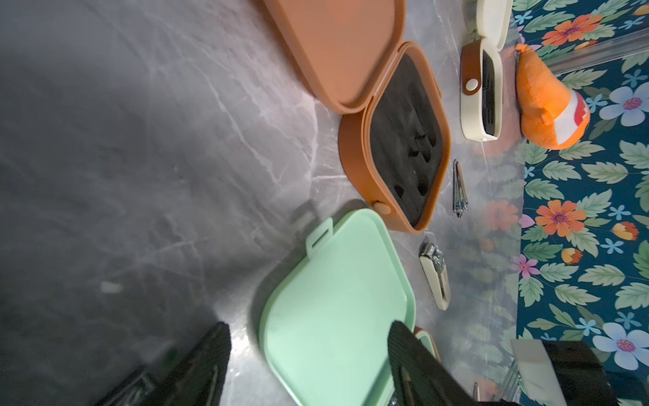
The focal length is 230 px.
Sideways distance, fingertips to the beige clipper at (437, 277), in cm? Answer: 12.2 right
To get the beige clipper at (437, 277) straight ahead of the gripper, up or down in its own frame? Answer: down
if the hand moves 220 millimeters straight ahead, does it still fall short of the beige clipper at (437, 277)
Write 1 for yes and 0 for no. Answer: 0
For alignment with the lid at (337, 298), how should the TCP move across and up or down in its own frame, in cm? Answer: 1.4 right / 2.6 down
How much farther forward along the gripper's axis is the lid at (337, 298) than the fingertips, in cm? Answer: 4.0
